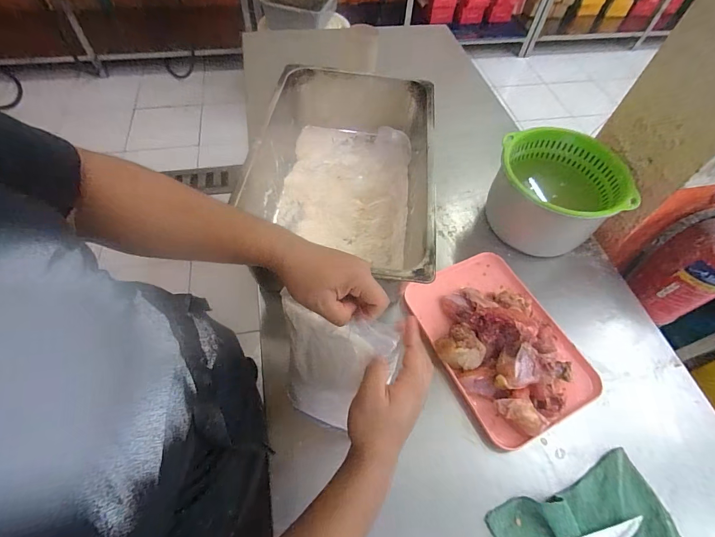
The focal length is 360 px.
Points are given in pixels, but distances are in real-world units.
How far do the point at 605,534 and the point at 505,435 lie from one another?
0.158 metres

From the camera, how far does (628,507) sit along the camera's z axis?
0.481 m

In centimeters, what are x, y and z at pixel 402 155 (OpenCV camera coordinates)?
(10.3, -25.5, 80.5)

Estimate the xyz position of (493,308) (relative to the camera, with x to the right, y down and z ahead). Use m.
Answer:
(0.225, 0.066, 0.587)

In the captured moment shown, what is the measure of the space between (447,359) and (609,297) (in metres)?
0.355

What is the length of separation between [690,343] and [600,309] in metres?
0.961

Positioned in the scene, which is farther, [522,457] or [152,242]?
[522,457]

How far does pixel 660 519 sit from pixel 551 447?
5.71 inches

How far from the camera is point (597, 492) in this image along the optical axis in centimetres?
48.7

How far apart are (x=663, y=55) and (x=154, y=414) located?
32.63 inches

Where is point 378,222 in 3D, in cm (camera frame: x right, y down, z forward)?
(4.4, -9.7, 73.8)

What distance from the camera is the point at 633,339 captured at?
2.028 feet

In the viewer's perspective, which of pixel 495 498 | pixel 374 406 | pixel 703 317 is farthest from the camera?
pixel 703 317

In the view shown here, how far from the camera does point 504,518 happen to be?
0.477 m

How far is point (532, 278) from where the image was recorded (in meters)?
0.689

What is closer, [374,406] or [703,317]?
[374,406]

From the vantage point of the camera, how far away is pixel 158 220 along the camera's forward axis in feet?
1.162

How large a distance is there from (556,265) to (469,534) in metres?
0.490

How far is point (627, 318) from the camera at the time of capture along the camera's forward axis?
641 mm

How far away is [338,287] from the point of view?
36.1 cm

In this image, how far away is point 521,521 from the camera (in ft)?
1.553

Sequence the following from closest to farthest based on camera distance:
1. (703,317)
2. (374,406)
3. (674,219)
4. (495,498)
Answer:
(374,406), (495,498), (674,219), (703,317)

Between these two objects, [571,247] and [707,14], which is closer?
[707,14]
